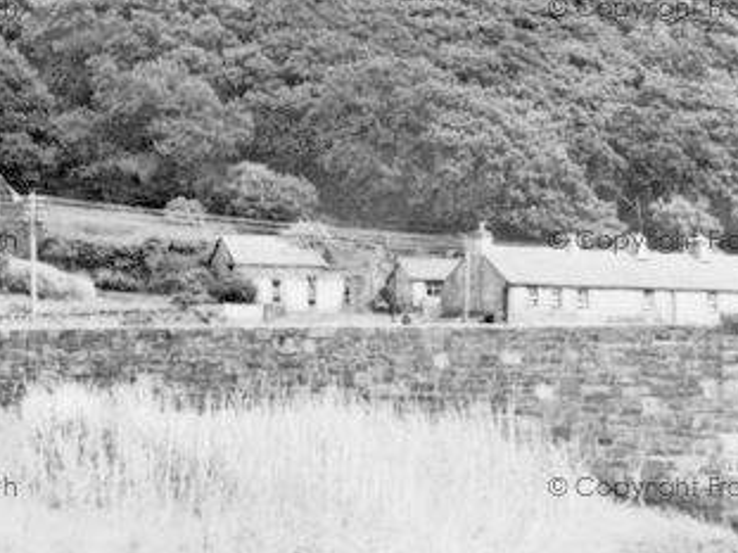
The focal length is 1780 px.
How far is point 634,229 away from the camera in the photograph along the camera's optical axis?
4442cm

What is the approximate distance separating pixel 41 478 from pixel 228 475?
1764 mm

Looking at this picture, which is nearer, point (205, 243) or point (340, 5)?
point (205, 243)

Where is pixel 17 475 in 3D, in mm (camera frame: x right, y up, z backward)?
(-3192, -1811, -16193)

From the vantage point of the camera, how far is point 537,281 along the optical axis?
122ft

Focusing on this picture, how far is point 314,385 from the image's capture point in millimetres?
18316

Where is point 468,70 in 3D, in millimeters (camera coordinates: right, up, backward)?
(2554, 5297, -45749)

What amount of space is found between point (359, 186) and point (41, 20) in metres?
7.94

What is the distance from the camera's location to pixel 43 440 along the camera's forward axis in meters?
16.7

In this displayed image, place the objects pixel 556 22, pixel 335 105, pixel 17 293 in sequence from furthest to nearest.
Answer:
1. pixel 556 22
2. pixel 335 105
3. pixel 17 293

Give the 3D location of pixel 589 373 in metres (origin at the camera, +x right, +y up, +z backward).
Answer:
(2.05, -0.90, -16.63)

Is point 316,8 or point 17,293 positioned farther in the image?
point 316,8

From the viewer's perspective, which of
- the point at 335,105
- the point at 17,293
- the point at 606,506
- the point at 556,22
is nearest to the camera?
the point at 606,506

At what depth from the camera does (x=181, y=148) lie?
37.3 meters

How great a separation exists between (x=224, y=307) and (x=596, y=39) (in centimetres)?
2186

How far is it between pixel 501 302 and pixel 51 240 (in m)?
9.21

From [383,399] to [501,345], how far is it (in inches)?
55.4

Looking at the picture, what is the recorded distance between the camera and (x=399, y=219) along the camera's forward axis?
4104 centimetres

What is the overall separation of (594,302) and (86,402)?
20415 mm

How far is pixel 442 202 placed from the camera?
1611 inches

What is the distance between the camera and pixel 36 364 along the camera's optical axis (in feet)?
66.8

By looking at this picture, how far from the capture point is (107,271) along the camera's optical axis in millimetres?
35836

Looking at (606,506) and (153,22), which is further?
(153,22)
